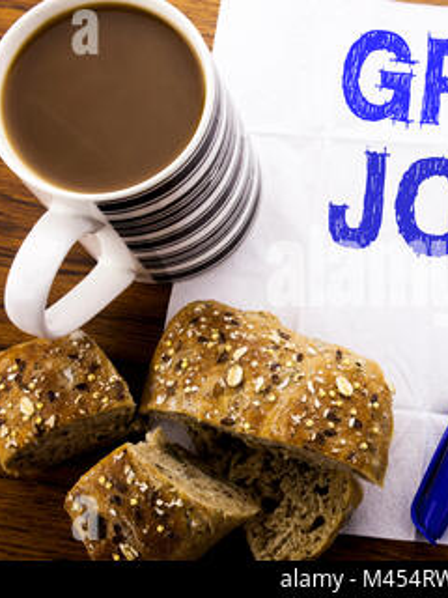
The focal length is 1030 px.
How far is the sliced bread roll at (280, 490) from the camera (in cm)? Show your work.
Opposite edges: (163, 433), (363, 491)
Real size ≈ 7.9 cm
Size in the image = √((363 − 163)² + (491 − 433)²) = 208 px
Depth = focal length × real size ÷ size in the image = 1030 × 7.9 ÷ 208 = 39.1 cm
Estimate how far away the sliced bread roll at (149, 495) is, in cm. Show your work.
Opposite edges: (88, 556), (203, 470)
Real size ≈ 5.1 cm
Size in the image = √((203 − 88)² + (556 − 470)²) = 144 px
Depth = focal length × real size ÷ size in the image = 1030 × 5.1 ÷ 144 = 36.5 cm
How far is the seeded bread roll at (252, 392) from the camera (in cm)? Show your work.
Opposite edges: (155, 348), (393, 422)
Real size ≈ 9.1 cm
Size in the image = √((393 − 155)² + (422 − 348)²) = 249 px
Depth = focal length × real size ÷ size in the image = 1030 × 9.1 ÷ 249 = 37.6 cm
